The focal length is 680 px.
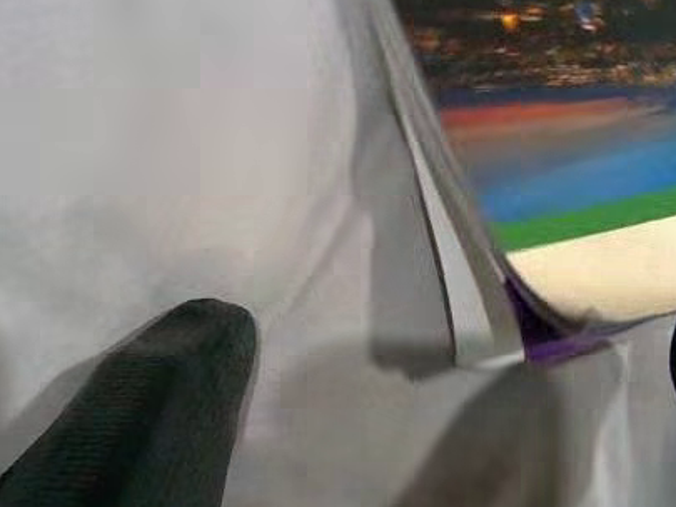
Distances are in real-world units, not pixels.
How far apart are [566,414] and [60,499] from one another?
0.257 ft

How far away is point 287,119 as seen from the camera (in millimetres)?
109

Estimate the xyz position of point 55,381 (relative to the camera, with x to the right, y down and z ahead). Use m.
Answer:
(-0.036, 0.017, 0.091)

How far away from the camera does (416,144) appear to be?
112 mm

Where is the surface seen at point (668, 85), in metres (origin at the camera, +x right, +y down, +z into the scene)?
(0.062, -0.032, 0.121)

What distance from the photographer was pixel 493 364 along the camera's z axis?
0.11 metres

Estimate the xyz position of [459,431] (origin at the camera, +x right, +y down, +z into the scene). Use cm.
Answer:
(2.0, 2.9, 10.7)

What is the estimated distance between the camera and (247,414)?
0.10 meters

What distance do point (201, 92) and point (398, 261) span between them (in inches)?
1.56

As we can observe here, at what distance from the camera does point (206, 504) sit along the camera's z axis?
89 mm

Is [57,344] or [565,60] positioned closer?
[57,344]

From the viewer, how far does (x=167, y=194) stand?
4.02 inches

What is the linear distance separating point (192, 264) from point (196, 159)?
0.63 inches

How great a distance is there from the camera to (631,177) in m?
0.11

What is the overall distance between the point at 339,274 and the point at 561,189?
1.50 inches

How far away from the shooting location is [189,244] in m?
0.10

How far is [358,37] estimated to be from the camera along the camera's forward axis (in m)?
0.11

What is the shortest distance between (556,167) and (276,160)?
0.147 feet
